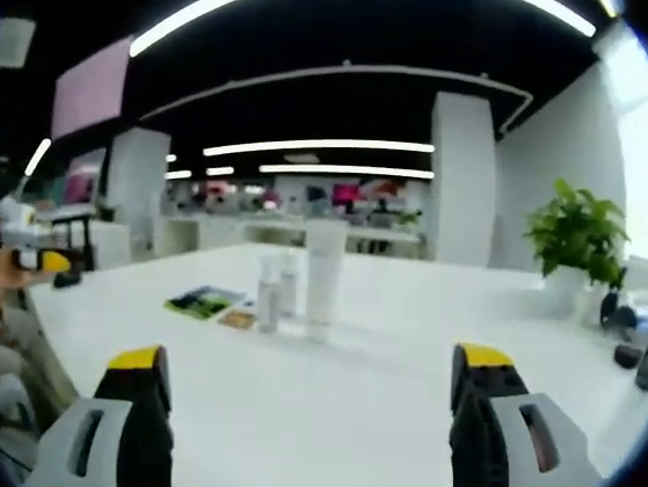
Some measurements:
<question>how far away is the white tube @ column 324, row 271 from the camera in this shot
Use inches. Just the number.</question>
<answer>13.9</answer>
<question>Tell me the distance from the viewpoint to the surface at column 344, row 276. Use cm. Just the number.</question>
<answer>79.6</answer>
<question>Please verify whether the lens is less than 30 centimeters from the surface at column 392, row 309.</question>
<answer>No</answer>
